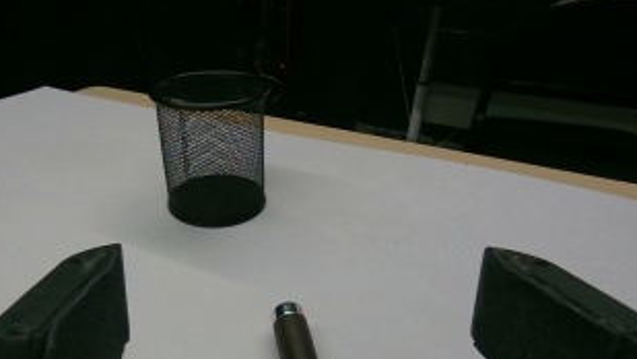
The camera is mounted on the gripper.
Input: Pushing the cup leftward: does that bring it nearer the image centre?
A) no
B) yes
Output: A)
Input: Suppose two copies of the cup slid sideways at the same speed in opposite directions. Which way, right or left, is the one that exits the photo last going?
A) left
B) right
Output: B)
